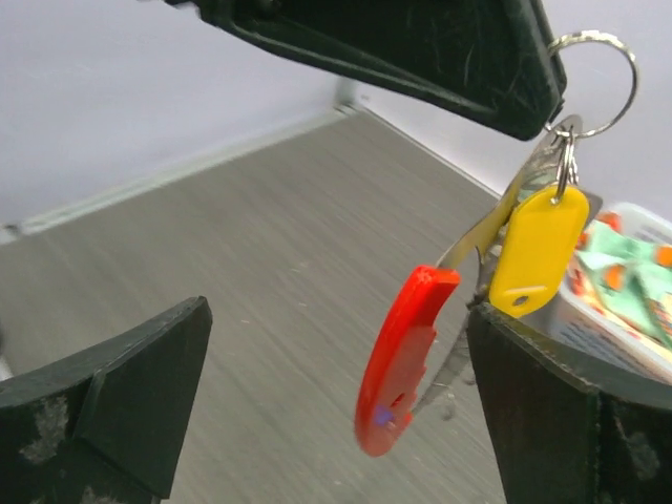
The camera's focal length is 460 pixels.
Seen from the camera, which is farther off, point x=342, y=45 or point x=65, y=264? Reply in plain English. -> It would be point x=65, y=264.
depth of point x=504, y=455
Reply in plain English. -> It's 11 cm away.
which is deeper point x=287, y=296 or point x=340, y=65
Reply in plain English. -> Point x=287, y=296 is more distant.
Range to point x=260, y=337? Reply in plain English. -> The depth is 52 cm.
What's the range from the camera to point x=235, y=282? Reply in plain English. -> Point x=235, y=282 sits about 56 cm away.
